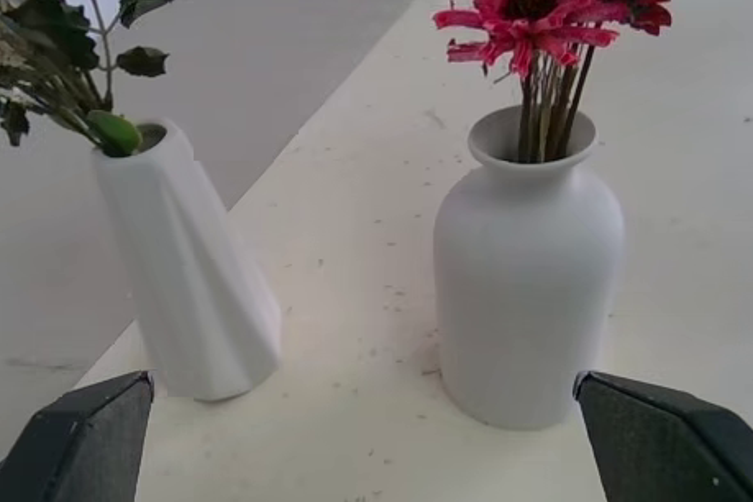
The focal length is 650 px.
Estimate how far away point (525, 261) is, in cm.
24.1
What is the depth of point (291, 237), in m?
0.45
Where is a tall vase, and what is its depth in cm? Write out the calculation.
Location: (525, 233)
Endpoints: (435, 268), (619, 268)
Size in the image = 619 - 435 = 184 px
Physical size: about 7.1 cm
Distance = focal length * physical size / size in the image = 650 * 7.1 / 184 = 25.1 cm
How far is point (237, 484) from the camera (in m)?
0.32
